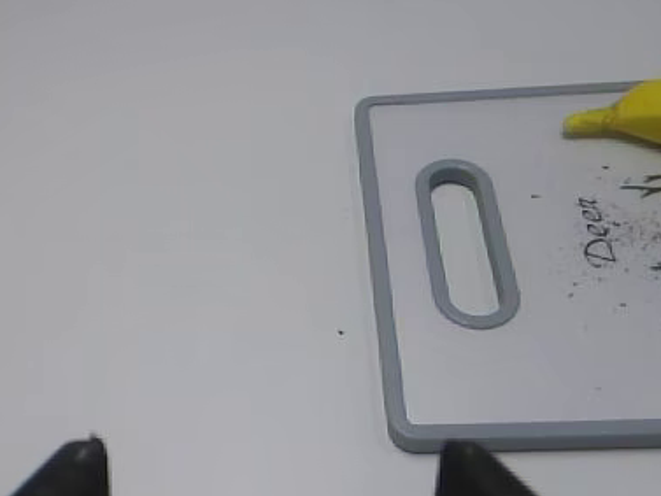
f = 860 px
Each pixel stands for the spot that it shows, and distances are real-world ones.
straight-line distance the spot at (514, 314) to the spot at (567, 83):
18 centimeters
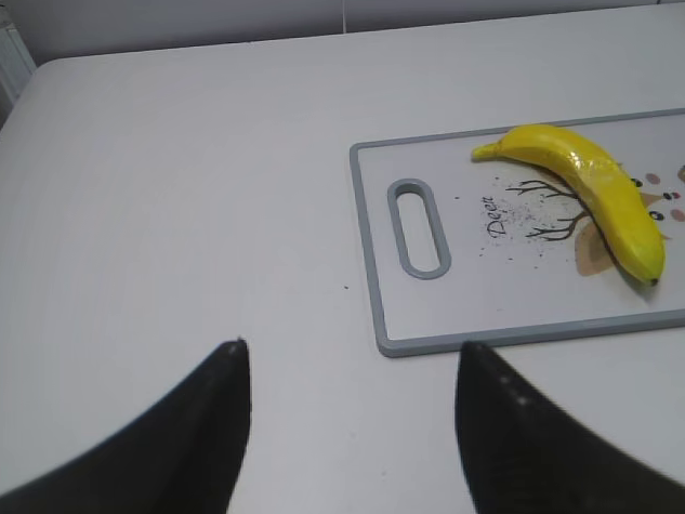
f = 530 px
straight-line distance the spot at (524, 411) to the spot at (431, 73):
56 centimeters
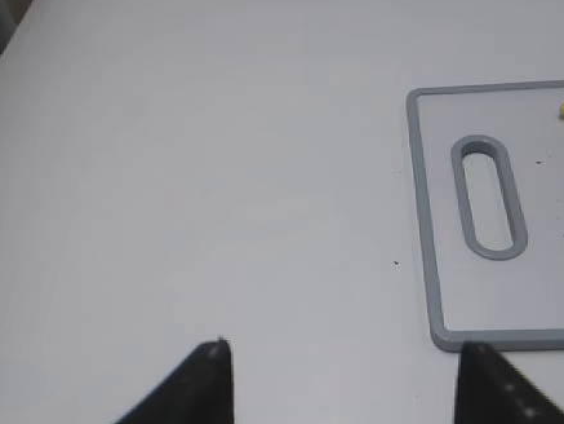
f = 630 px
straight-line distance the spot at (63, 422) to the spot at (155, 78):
30 centimeters
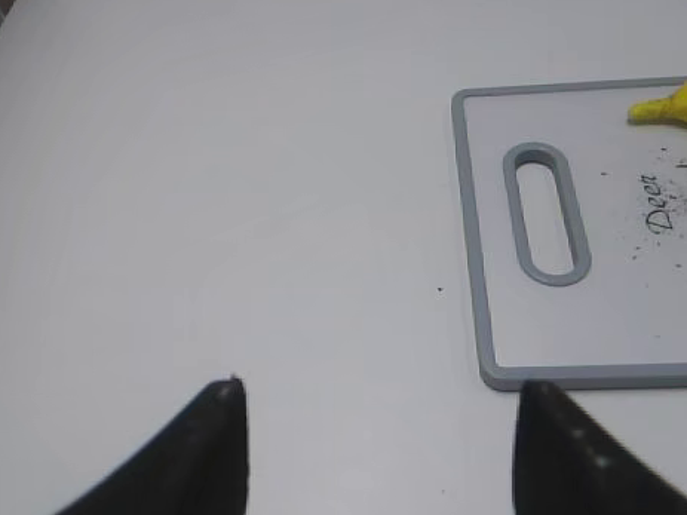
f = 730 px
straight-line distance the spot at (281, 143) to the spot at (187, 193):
7 centimeters
